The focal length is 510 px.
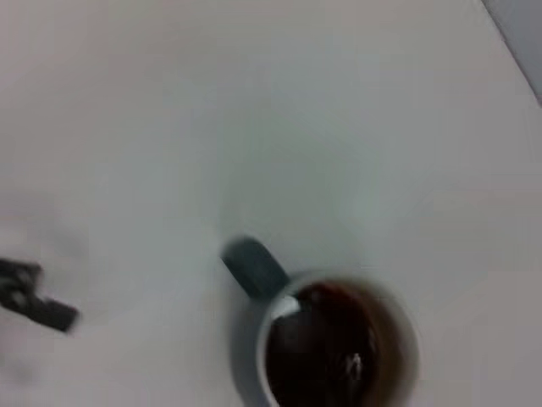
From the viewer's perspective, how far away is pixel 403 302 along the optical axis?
34.0 centimetres

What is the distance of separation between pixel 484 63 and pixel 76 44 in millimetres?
300

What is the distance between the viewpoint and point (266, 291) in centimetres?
30.5

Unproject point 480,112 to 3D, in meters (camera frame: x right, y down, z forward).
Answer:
(0.153, -0.069, 0.388)

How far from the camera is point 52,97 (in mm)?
336

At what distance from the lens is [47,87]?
0.337m

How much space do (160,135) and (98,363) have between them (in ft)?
0.480

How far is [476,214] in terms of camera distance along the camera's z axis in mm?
366

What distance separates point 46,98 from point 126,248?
11.2 centimetres

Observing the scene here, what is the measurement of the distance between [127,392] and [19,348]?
0.066 metres

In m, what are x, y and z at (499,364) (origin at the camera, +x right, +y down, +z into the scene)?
(0.147, 0.105, 0.341)

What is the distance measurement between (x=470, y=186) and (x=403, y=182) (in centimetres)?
5.0

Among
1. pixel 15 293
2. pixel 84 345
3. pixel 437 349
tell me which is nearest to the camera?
pixel 15 293

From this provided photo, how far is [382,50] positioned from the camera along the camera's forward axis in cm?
38.8

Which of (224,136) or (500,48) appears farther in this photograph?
(500,48)

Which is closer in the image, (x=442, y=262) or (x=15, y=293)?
(x=15, y=293)

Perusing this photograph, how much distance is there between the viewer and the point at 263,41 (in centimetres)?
37.3

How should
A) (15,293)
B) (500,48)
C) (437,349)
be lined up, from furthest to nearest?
1. (500,48)
2. (437,349)
3. (15,293)

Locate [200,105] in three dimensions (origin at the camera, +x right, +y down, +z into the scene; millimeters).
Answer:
(-52, -68, 352)

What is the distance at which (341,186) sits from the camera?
354mm

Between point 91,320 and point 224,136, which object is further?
point 224,136

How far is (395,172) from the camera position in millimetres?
363

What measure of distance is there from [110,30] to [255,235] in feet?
0.569
